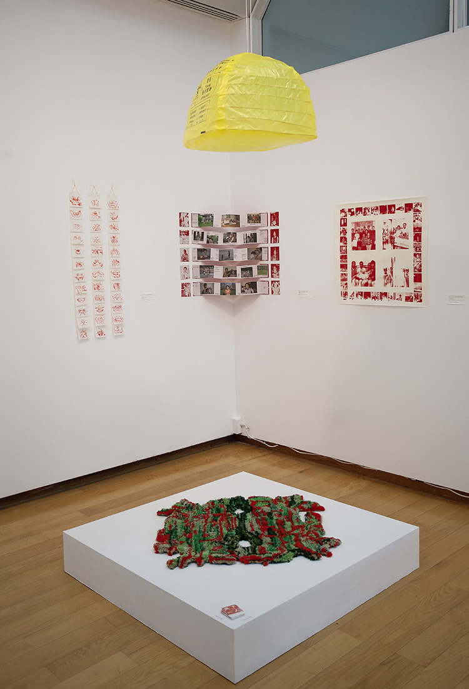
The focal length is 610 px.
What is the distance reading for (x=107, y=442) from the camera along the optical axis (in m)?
4.61

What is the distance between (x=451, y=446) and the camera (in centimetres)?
402

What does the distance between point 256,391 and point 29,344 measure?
2.02 metres

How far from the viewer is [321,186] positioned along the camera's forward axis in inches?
182

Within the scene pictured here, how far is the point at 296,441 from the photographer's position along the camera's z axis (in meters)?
5.04

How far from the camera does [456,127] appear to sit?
3.80 meters

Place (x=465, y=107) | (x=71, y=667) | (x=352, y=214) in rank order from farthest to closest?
1. (x=352, y=214)
2. (x=465, y=107)
3. (x=71, y=667)

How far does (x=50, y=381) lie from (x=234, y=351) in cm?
178

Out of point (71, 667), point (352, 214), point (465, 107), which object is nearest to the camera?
point (71, 667)

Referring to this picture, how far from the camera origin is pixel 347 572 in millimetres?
2717

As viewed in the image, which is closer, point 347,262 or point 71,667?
point 71,667

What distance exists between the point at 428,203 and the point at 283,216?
127cm

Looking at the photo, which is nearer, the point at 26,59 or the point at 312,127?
the point at 312,127

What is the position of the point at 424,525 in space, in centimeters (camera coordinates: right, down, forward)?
(114, 109, 365)

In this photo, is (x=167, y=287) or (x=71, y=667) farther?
(x=167, y=287)

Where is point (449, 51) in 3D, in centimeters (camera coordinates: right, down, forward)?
(134, -182, 379)

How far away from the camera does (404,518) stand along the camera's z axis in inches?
148

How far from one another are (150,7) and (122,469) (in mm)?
3529

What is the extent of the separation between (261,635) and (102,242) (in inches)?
118

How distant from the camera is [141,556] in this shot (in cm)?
287

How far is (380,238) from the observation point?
14.0ft

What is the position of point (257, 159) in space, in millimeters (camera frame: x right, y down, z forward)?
(194, -1531, 5043)

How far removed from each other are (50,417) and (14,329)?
2.23 feet
